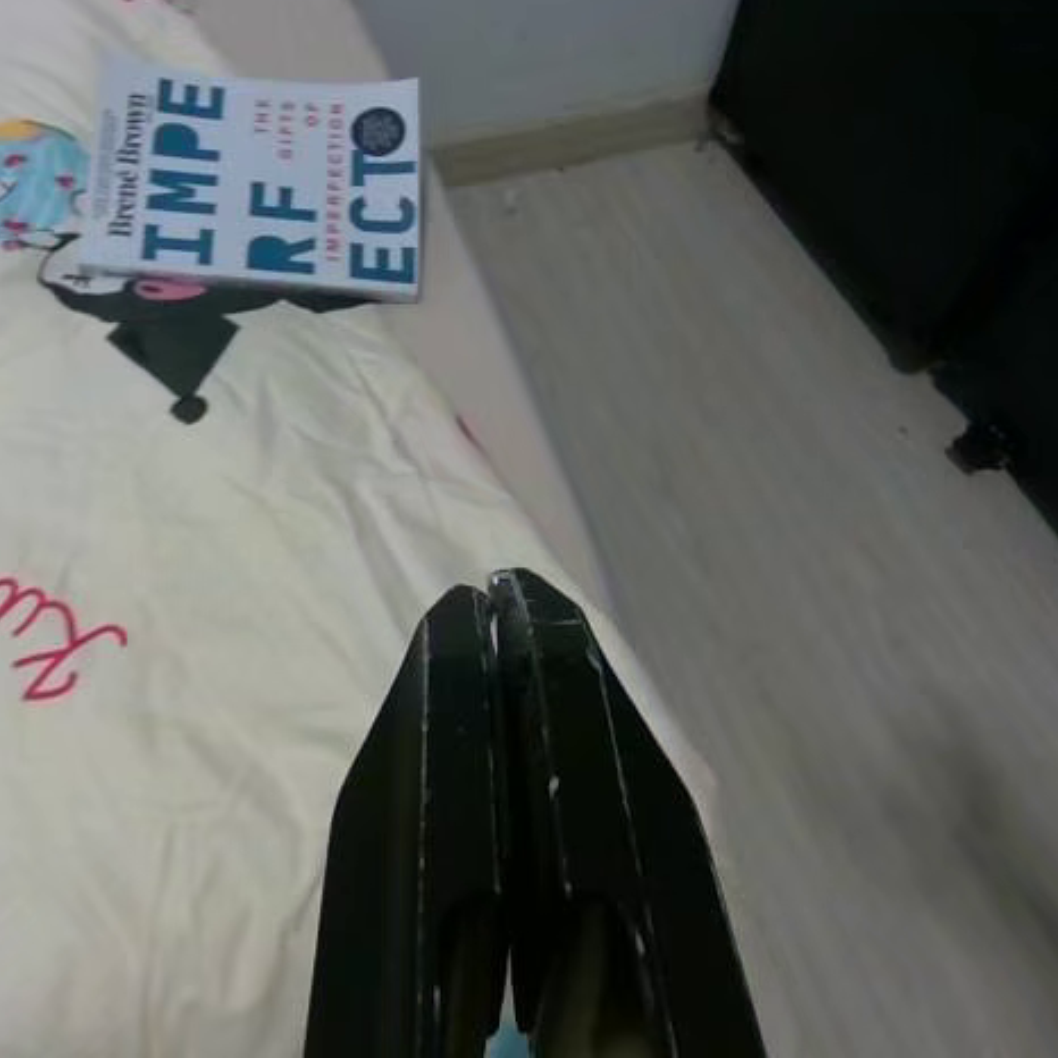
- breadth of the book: 19.5 centimeters
